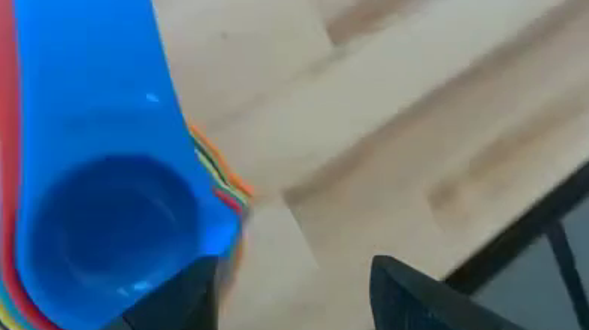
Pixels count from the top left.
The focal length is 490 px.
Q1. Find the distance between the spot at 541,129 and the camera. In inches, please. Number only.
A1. 11.7

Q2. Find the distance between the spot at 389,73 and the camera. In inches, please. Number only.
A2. 9.7

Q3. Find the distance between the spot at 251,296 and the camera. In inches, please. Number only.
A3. 8.8

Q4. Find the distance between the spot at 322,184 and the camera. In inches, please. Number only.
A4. 9.3

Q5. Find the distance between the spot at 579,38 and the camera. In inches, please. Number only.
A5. 12.0

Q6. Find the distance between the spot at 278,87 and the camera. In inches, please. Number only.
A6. 8.7

